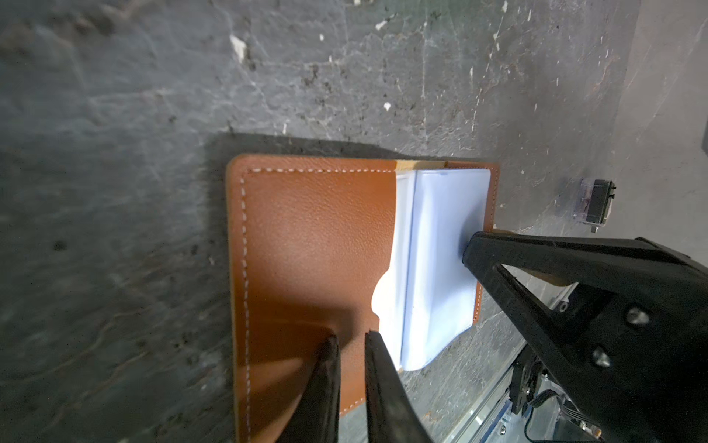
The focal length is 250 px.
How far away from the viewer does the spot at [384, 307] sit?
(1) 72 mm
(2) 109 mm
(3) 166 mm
2
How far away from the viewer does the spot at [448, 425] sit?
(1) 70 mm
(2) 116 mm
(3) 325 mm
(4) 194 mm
4
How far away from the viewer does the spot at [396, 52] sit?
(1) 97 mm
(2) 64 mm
1
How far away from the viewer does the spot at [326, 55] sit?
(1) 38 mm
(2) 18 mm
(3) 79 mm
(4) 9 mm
3
